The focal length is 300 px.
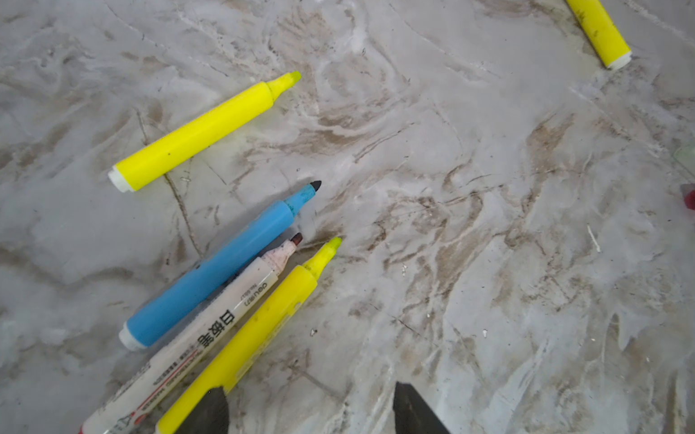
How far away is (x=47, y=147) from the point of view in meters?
0.149

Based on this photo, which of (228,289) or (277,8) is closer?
(228,289)

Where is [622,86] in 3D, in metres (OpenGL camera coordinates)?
(0.226, 0.101, -0.288)

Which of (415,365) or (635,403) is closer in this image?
(415,365)

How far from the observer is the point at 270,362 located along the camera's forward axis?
0.150m

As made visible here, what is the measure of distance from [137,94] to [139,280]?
10.4 cm

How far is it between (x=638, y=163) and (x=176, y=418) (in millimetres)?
351

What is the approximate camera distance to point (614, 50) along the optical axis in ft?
0.921

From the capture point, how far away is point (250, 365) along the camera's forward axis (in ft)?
0.465

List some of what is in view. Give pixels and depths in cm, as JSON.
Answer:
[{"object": "yellow highlighter", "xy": [252, 337], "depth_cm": 13.9}]

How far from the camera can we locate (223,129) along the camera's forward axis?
171mm

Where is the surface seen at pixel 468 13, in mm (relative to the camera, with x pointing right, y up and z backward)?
(95, 152, -266)

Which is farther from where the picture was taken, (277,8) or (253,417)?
(277,8)

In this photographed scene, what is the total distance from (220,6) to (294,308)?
0.636 feet

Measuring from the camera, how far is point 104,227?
0.146 metres

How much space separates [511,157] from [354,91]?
120mm

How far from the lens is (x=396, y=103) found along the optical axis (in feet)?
0.722

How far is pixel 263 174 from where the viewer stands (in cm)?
17.8
